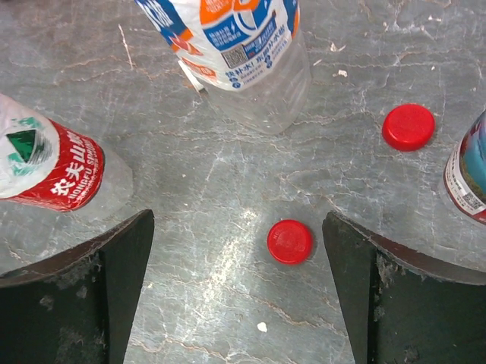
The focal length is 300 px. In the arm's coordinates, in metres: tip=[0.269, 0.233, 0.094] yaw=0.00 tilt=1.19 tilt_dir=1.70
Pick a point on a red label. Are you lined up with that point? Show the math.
Red label: at (73, 182)
Going straight down, the gripper lands at: (269, 233)
Gap right in the image ≈ -0.125 m
Gap up in the image ≈ 0.035 m
Image right, in the arm's axes = (cos(yaw), sin(yaw)) = (cos(0.00), sin(0.00)) = (1.000, 0.000)
Image up, in the arm's axes = (-sin(yaw), cos(yaw)) = (0.000, 1.000)
Move = gap right × image right + gap up × image up = -0.125 × (1.000, 0.000) + 0.035 × (0.000, 1.000) = (-0.125, 0.035) m
Target = tip + move = (0.269, 0.233) + (-0.125, 0.035) = (0.144, 0.268) m
Distance to move = √((-0.125)² + 0.035²) = 0.130 m
Lined up (within 0.02 m)? 0.130 ≥ 0.02, so no
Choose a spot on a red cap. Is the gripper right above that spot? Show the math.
Red cap: at (408, 125)
Going straight down, the gripper lands at: (269, 233)
Gap right in the image ≈ 0.100 m
Gap up in the image ≈ 0.067 m
Image right, in the arm's axes = (cos(yaw), sin(yaw)) = (cos(0.00), sin(0.00)) = (1.000, 0.000)
Image up, in the arm's axes = (-sin(yaw), cos(yaw)) = (0.000, 1.000)
Move = gap right × image right + gap up × image up = 0.100 × (1.000, 0.000) + 0.067 × (0.000, 1.000) = (0.100, 0.067) m
Target = tip + move = (0.269, 0.233) + (0.100, 0.067) = (0.369, 0.300) m
Distance to move = √(0.100² + 0.067²) = 0.120 m
Lined up (within 0.02 m)? 0.120 ≥ 0.02, so no
